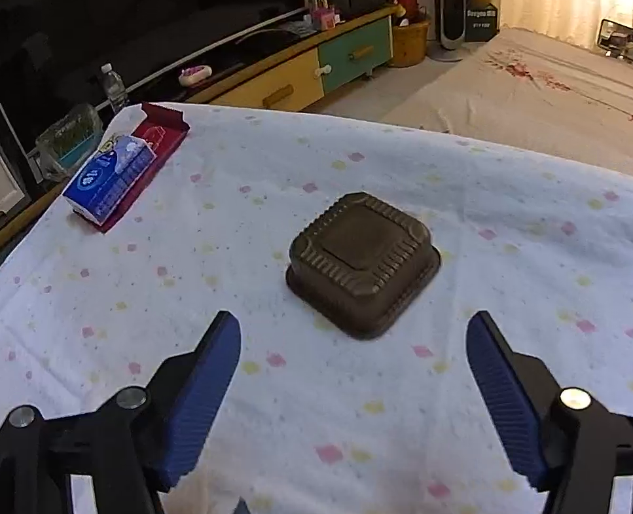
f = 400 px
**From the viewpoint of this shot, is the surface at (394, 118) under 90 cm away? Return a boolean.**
False

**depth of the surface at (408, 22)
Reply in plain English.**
It's roughly 182.2 cm from the lens.

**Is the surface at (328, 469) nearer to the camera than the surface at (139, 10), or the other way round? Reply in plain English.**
The surface at (328, 469) is closer.

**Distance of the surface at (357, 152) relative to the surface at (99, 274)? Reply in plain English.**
Around 20.1 cm, point to point.

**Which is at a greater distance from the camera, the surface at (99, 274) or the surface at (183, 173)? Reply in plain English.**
The farther one is the surface at (183, 173).

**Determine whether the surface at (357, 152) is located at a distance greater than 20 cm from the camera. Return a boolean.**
True

